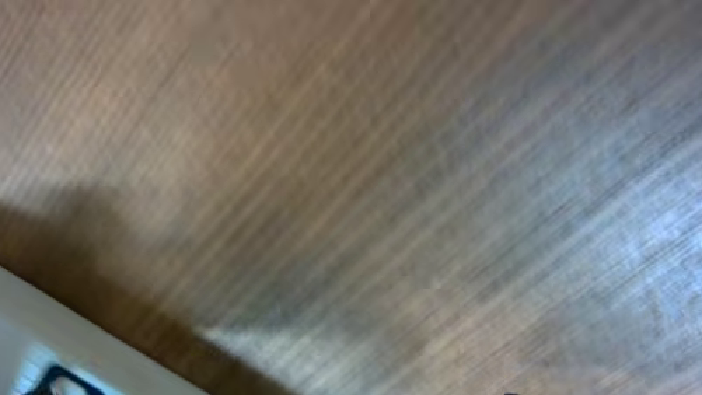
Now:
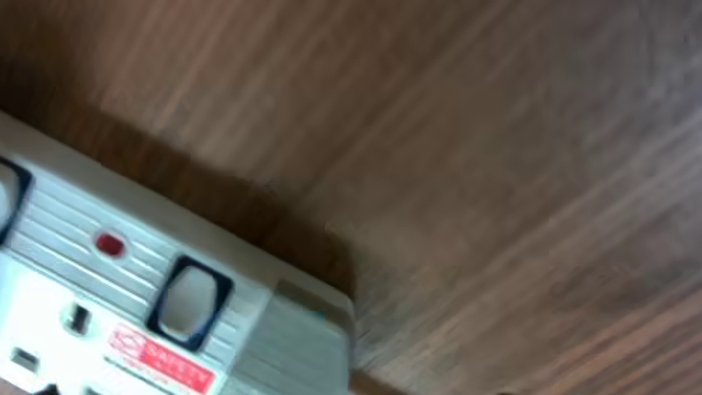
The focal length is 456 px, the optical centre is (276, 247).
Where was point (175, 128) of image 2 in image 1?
[244, 343]
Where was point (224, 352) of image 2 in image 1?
out of view
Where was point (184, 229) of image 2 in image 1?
out of view
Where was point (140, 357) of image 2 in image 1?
out of view
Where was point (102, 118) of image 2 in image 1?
[170, 326]
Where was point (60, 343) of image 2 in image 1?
out of view
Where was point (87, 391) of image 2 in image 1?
out of view
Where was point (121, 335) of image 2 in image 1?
out of view
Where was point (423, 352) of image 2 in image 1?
out of view
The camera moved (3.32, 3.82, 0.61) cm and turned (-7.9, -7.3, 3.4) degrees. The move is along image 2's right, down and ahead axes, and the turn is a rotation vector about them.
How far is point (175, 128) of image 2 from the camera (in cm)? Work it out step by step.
In image 1: (244, 343)
Lens distortion: small
With the camera's turn undone = (244, 343) rotated by (7.9, 7.3, -3.4) degrees = (306, 279)
Shift in y = 279 − 128 = 151 px
Pixels from centre = 279 − 247 = 32 px
Depth = (focal length × move down − pixels from centre × move ahead) ÷ shift = (456 × 3.82 − 32 × 0.61) ÷ 151 = (1741.92 − 19.52) ÷ 151 = 1722.4 ÷ 151 = 11.4 cm
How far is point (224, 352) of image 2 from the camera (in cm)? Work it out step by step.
In image 1: out of view, so can't triangulate
Depth by eye ≈ 10.9 cm
